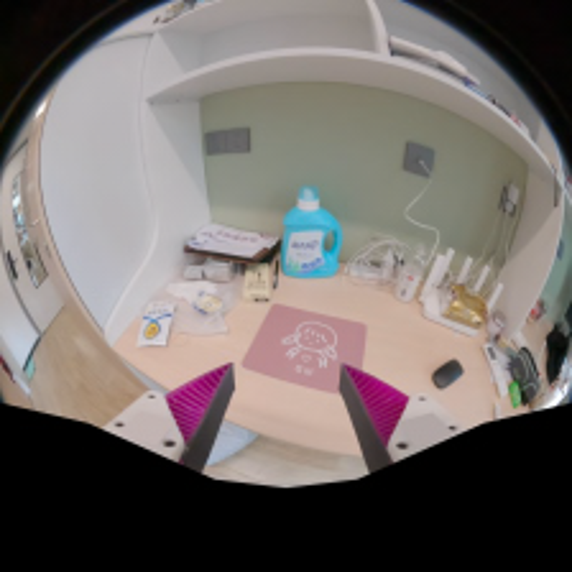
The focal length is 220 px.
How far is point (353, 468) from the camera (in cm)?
78.7
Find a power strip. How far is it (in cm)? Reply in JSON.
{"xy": [407, 284], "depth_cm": 57.5}
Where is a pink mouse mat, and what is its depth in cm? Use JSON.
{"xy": [302, 348], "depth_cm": 50.6}
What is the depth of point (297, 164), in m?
0.605
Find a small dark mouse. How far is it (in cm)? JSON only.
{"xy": [448, 374], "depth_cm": 39.7}
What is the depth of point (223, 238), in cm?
74.7
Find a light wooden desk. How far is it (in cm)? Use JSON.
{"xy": [282, 425], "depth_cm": 36.7}
